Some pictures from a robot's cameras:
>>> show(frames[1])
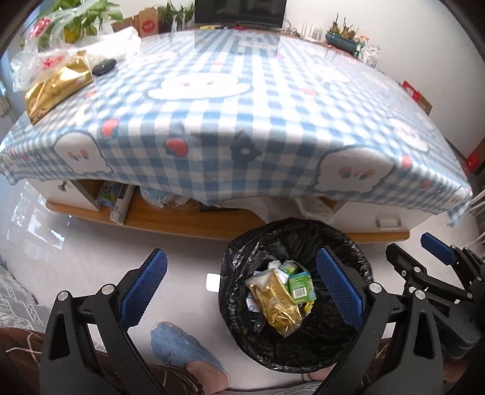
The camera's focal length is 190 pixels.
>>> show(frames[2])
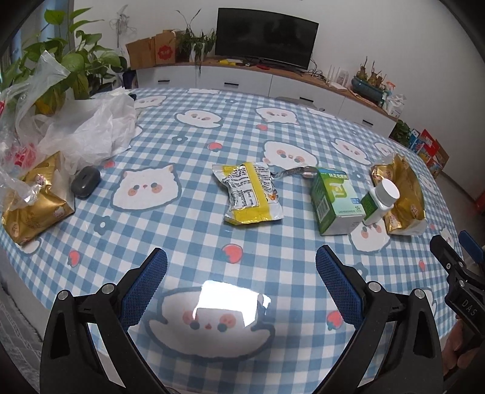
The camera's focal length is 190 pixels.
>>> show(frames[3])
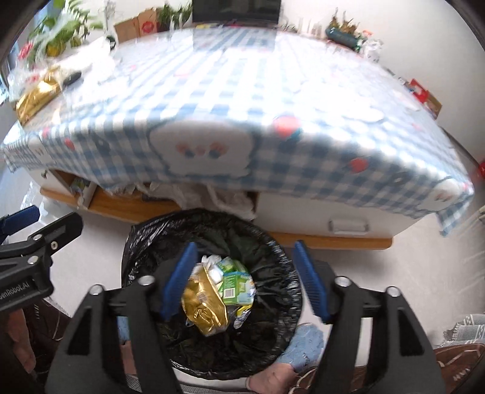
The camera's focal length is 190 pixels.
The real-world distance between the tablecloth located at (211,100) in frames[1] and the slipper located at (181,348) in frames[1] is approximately 555 mm.
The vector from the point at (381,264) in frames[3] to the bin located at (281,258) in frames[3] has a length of 535 mm.
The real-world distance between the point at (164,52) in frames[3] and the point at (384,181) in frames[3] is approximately 432 mm.
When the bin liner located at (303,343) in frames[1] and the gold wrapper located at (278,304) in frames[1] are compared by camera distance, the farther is the gold wrapper.
